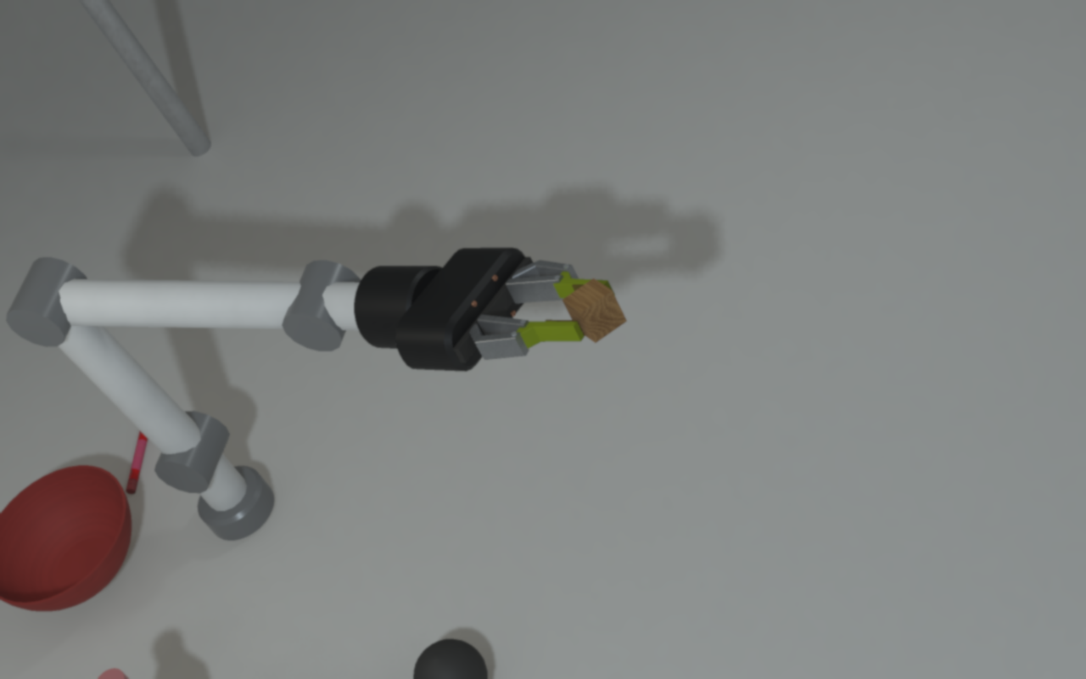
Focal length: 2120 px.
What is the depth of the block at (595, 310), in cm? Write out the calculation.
Real size ≈ 4.3 cm
Edge pixels: (580, 288), (610, 332)
Size in pixels = sqrt((610 - 580)^2 + (332 - 288)^2) = 53 px
Distance from the camera = focal length * real size / size in pixels = 2120 * 4.3 / 53 = 172.0 cm
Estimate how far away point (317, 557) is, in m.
2.09
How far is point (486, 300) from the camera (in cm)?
176.5
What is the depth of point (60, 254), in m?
2.56
